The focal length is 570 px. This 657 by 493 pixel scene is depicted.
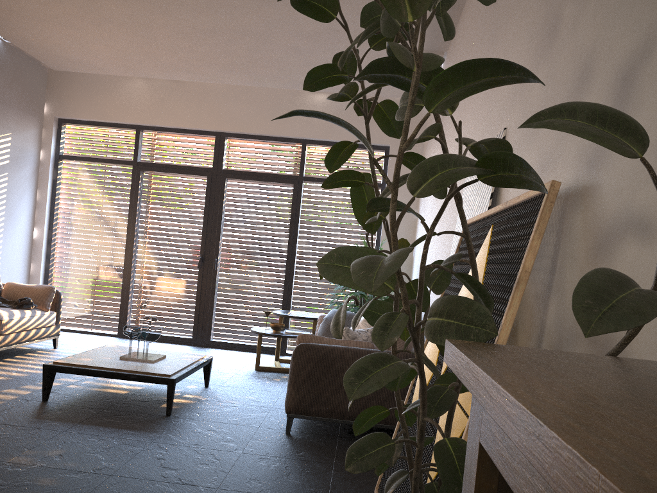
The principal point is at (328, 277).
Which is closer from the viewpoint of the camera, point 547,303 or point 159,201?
point 547,303

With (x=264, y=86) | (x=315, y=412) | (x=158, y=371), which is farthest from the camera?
(x=264, y=86)

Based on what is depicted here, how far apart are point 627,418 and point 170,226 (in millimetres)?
7741

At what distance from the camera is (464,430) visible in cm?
183

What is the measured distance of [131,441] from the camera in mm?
3703

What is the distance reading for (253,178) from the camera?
25.0 ft

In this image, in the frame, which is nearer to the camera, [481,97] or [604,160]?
[604,160]

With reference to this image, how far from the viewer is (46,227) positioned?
25.5 ft

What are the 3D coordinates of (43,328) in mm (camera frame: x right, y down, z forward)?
(-3134, 564, 6256)

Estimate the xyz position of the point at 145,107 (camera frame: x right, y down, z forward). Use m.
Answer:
(-2.45, -2.28, 7.61)

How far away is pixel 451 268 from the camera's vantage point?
82.9 inches

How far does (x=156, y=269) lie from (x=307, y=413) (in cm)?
440

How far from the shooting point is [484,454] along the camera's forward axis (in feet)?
2.74

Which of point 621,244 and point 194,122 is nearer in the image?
point 621,244

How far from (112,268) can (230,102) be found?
279 centimetres

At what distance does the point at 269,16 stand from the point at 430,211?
2.41 m

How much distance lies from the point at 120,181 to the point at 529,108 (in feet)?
21.8

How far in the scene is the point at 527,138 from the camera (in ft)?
7.66

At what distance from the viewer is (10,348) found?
6.30 meters

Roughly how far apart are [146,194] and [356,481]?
5.67 meters

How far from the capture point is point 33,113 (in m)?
7.47

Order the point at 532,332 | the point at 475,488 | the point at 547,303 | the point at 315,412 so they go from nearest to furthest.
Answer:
the point at 475,488
the point at 547,303
the point at 532,332
the point at 315,412

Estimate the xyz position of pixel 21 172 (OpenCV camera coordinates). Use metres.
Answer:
(-3.97, -1.35, 7.34)
